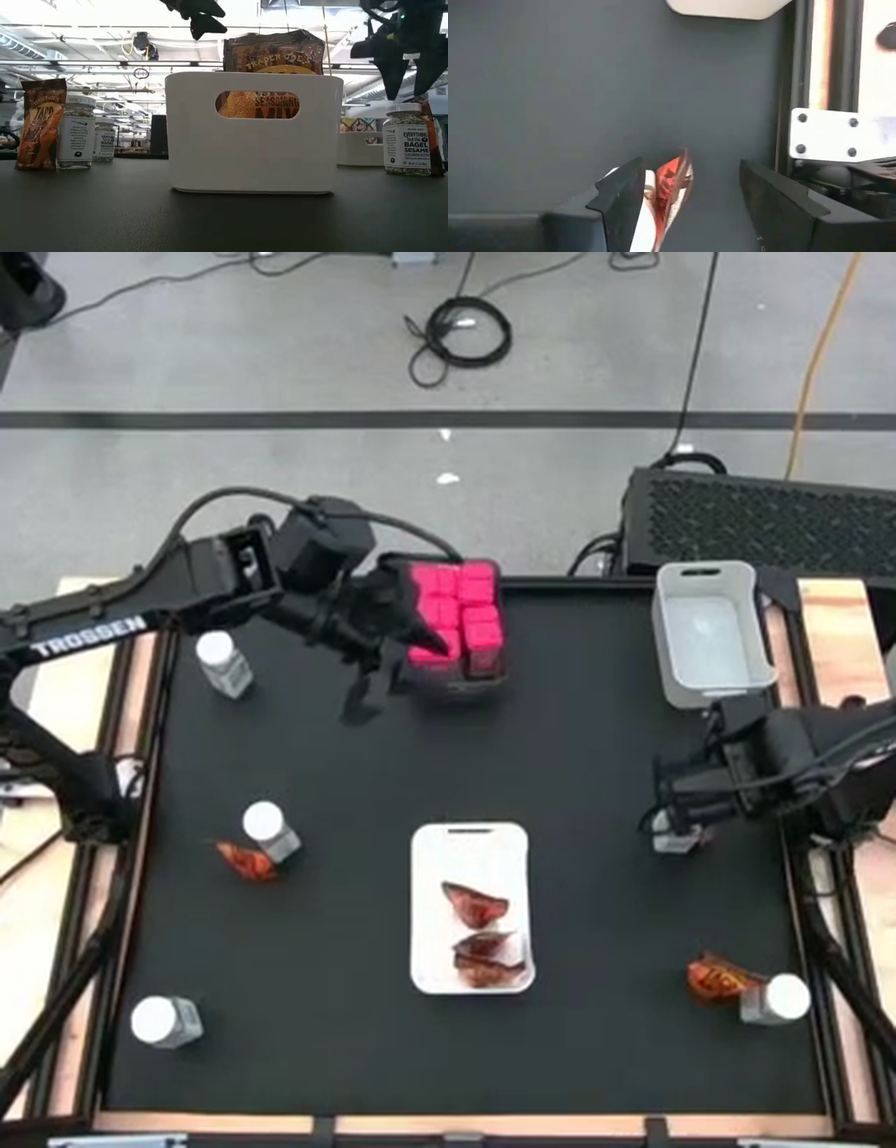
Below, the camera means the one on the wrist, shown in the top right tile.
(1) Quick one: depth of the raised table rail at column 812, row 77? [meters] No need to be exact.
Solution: about 0.24 m
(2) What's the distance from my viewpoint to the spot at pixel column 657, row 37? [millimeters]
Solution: about 242 mm
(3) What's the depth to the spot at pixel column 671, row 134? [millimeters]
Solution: about 239 mm
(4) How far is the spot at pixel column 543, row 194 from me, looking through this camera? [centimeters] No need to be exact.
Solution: about 23 cm
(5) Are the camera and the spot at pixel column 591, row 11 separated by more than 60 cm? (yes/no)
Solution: no
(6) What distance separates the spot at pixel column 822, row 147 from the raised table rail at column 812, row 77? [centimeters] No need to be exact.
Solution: about 7 cm
